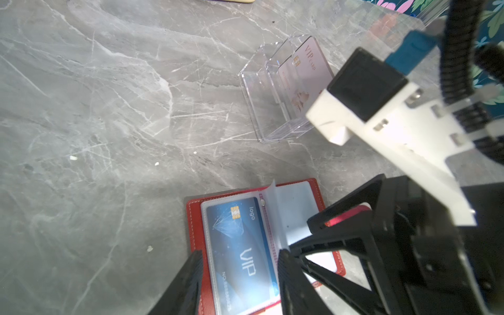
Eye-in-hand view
How far do the fingertips need to slide left or right to match up with the blue card at (237, 240)?
=> 0.4 cm to the left.
Give me the in-plane correction for aiming the gripper at the pale card at (308, 68).
=> 8.3 cm to the right / 8.4 cm up.
How far is the blue card at (237, 240) beyond where the jaws currently end, along the gripper axis?
=> Approx. 6.2 cm.
